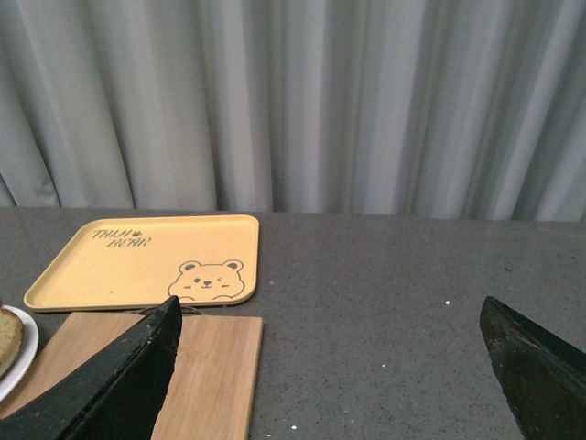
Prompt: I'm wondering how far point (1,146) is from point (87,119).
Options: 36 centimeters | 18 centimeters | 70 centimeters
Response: 18 centimeters

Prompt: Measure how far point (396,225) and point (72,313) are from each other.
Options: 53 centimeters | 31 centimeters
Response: 53 centimeters

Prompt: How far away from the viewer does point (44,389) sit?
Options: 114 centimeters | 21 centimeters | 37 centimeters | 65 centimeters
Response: 37 centimeters

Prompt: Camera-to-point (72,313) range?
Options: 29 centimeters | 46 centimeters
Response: 46 centimeters

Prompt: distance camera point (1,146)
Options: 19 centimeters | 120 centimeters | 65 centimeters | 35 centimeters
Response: 65 centimeters

